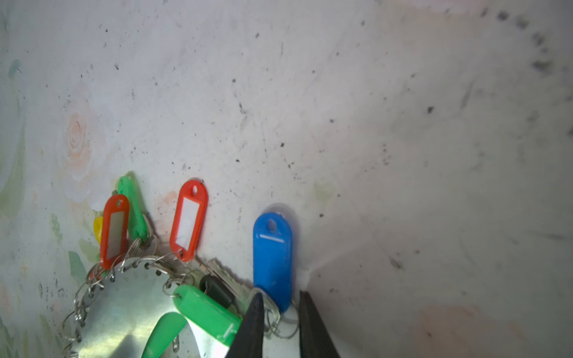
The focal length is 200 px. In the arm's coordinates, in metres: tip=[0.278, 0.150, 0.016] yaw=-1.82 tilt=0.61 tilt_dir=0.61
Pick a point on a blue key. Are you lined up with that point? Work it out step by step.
Blue key: at (272, 257)
Spot straight below the gripper: (281, 299)
Error right in the image ≈ -0.004 m
Error up in the image ≈ 0.019 m
Image right, in the arm's axes = (cos(yaw), sin(yaw)) = (cos(-1.82), sin(-1.82)) = (-0.247, -0.969)
Image up, in the arm's axes = (-sin(yaw), cos(yaw)) = (0.969, -0.247)
Move = error right × image right + error up × image up = -0.004 × (-0.247, -0.969) + 0.019 × (0.969, -0.247) = (0.019, -0.001) m
New position = tip + move = (0.278, 0.150) + (0.019, -0.001) = (0.297, 0.149) m
Length of the move = √(0.019² + (-0.001)²) = 0.019 m
Lined up (within 0.02 m)? 0.019 < 0.02, so yes
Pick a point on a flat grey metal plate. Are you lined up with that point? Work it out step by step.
Flat grey metal plate: at (124, 310)
Spot straight below the gripper: (281, 299)
Error right in the image ≈ -0.108 m
Error up in the image ≈ -0.027 m
Image right, in the arm's axes = (cos(yaw), sin(yaw)) = (cos(-1.82), sin(-1.82)) = (-0.247, -0.969)
Image up, in the arm's axes = (-sin(yaw), cos(yaw)) = (0.969, -0.247)
Move = error right × image right + error up × image up = -0.108 × (-0.247, -0.969) + (-0.027) × (0.969, -0.247) = (0.001, 0.111) m
New position = tip + move = (0.278, 0.150) + (0.001, 0.111) = (0.279, 0.261) m
Length of the move = √(0.001² + 0.111²) = 0.111 m
Lined up (within 0.02 m)? 0.111 ≥ 0.02, so no
